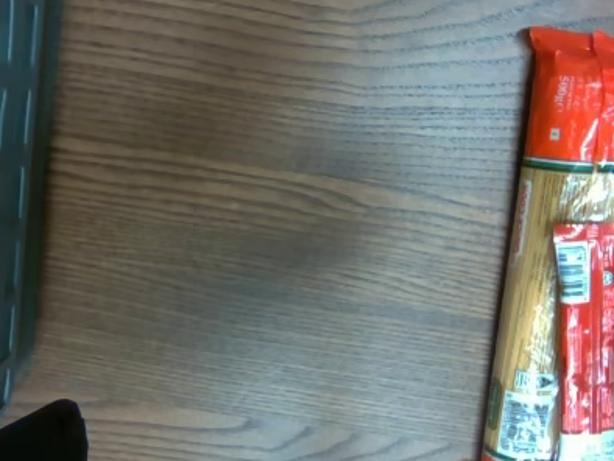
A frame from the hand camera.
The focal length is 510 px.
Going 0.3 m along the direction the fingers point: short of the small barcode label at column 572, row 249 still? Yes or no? No
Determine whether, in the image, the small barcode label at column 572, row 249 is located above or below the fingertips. Above
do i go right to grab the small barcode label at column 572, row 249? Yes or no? Yes
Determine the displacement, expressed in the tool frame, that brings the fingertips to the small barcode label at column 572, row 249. Right by 0.122 m / down by 0.046 m / forward by 0.172 m
